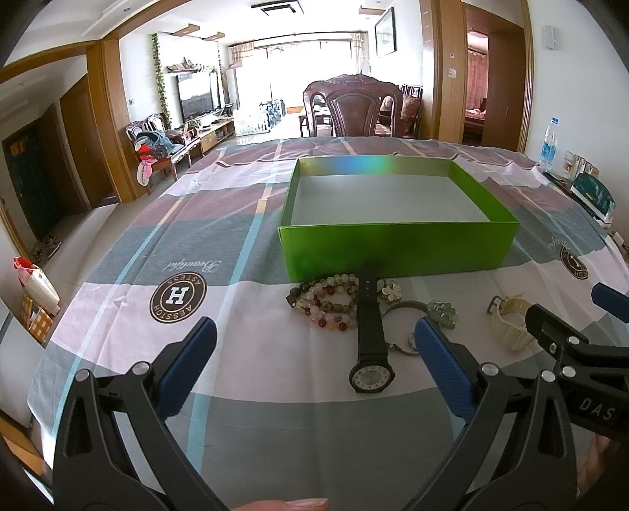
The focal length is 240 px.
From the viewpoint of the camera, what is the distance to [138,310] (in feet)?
0.77

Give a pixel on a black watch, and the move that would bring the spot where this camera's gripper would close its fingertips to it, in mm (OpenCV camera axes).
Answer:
[370,338], offset (43, 33, 41)

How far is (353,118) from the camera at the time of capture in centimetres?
95.3

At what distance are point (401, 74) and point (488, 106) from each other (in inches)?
50.63

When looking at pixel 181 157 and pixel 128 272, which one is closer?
pixel 128 272

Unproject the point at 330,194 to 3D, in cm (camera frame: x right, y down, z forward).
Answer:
(2.6, -9.3, 40.5)

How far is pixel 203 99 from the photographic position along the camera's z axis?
12.091ft

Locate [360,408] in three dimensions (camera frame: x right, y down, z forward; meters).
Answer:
(0.035, 0.123, 0.155)

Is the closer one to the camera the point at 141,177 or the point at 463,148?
the point at 463,148

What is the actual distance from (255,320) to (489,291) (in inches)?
10.37

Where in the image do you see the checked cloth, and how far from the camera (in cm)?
(244, 220), 37.1 cm

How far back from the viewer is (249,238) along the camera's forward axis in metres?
0.33

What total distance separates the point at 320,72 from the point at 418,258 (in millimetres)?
5715

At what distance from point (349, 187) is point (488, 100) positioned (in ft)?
11.24

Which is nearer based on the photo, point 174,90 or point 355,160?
point 355,160

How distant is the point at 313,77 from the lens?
174.45 inches

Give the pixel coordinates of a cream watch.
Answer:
[511, 320]

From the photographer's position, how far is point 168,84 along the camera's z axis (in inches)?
104.30

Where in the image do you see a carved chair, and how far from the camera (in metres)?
(354, 106), 0.923 metres

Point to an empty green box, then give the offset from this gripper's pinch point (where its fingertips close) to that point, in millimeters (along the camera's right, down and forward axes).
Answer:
(397, 248), offset (82, -36, 99)

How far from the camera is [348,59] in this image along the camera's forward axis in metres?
4.17

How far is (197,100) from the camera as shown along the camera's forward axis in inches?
138.68

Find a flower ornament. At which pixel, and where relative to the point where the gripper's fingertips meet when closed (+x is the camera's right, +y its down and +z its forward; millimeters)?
[391, 292], offset (76, 8, 99)
